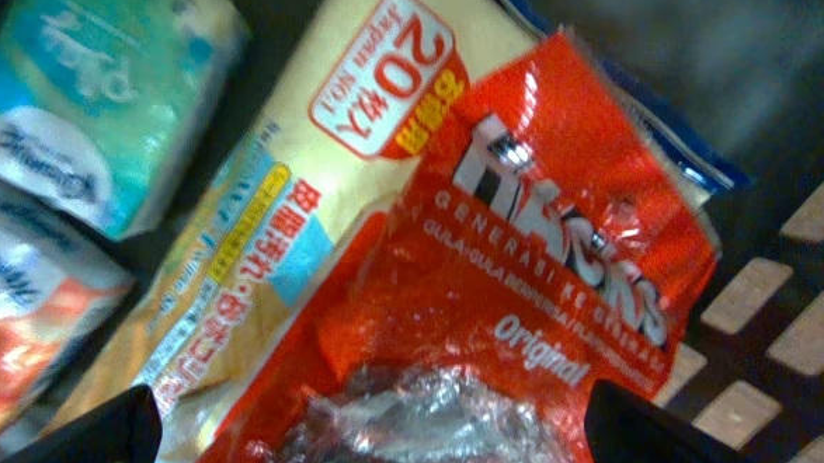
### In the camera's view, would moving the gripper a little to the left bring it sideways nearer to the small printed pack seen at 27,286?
Yes

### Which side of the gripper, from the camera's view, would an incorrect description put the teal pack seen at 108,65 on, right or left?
Right

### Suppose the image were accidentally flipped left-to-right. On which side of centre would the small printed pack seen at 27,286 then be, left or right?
Right

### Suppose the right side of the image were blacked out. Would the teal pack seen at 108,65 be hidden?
No

